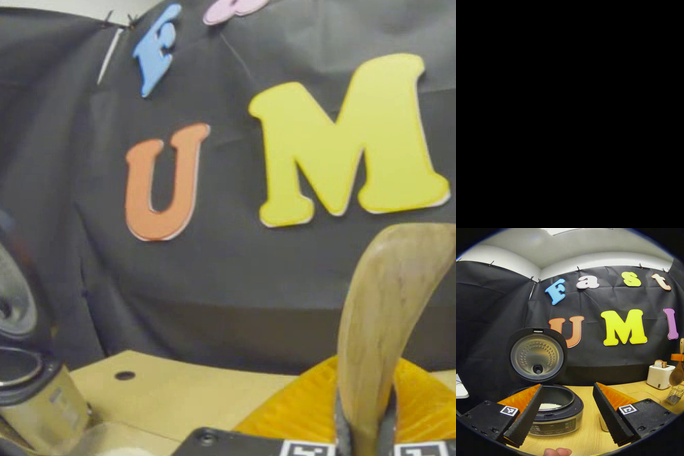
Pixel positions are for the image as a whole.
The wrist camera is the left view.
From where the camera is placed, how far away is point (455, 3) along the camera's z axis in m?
0.405

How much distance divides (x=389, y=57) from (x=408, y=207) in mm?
318

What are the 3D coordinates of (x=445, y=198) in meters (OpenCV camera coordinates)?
(0.322, -0.053, 0.431)

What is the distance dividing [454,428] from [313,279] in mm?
530

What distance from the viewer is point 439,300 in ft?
1.463

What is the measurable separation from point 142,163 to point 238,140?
0.355 m

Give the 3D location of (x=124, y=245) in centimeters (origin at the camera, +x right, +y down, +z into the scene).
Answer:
(-30.8, 5.4, 95.7)

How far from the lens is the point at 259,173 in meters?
0.672

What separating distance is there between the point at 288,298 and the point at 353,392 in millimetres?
549

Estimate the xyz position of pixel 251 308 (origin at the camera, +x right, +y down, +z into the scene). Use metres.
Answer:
(0.042, 0.182, 0.671)

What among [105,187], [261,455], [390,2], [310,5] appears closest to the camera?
[261,455]

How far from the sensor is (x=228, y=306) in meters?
0.711

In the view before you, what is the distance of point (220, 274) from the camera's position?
723 millimetres

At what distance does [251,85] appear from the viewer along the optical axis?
27.75 inches

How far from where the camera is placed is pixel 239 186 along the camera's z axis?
0.704 metres

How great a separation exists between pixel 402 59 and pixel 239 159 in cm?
39.5

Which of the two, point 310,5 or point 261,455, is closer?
point 261,455

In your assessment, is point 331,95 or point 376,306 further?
point 331,95

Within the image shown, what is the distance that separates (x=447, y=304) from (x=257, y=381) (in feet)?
1.392

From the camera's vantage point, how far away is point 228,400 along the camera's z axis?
0.579m

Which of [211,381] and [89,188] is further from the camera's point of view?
[89,188]

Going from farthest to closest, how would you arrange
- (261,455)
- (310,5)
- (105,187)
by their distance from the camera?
1. (105,187)
2. (310,5)
3. (261,455)

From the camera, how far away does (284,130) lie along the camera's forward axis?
630 millimetres
